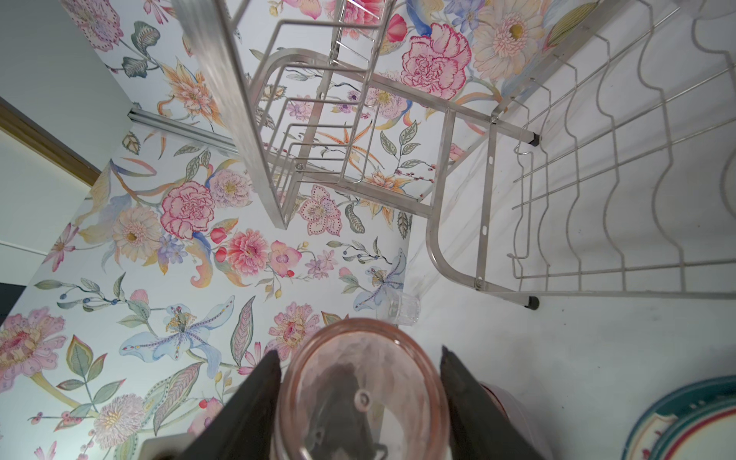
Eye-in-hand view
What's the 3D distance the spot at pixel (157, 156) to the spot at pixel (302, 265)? About 54.8 cm.
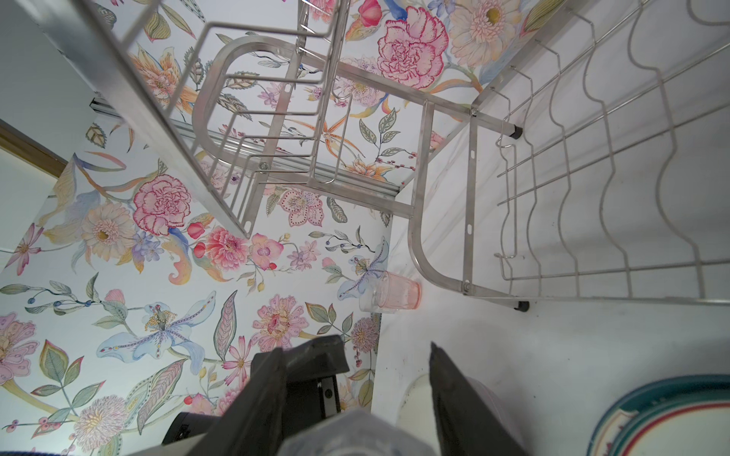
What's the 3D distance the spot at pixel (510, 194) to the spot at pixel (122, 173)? About 96.3 cm.
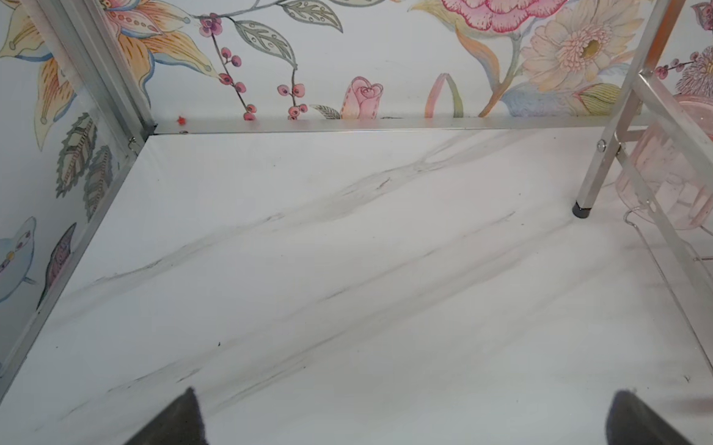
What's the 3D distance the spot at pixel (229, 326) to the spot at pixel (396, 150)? About 23.8 cm.
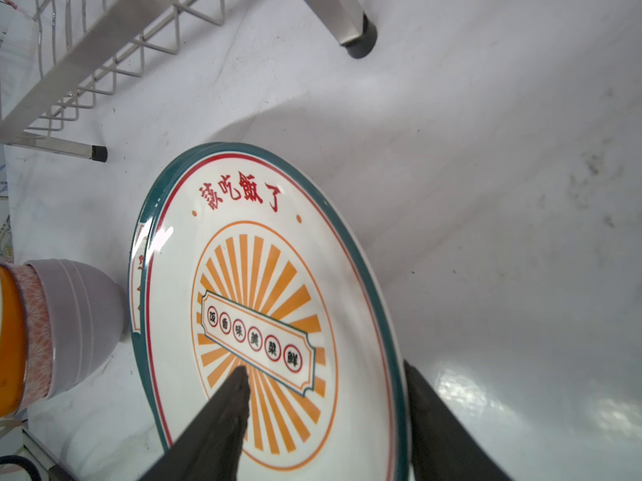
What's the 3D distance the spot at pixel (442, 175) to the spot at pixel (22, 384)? About 31.0 cm.
